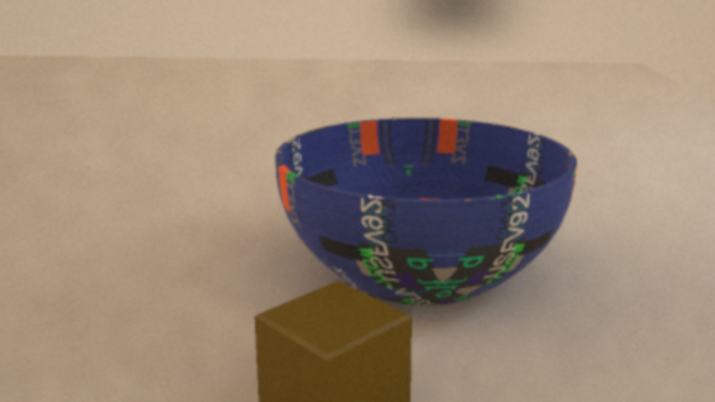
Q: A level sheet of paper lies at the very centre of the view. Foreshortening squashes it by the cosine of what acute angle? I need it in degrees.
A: 70
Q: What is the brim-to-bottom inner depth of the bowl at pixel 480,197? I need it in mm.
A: 63
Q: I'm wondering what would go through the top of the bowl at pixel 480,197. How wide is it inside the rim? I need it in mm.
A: 144
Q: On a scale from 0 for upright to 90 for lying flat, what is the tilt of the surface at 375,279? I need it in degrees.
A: 38
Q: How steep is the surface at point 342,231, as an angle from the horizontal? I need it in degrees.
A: 78
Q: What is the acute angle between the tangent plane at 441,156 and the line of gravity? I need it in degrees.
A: 16
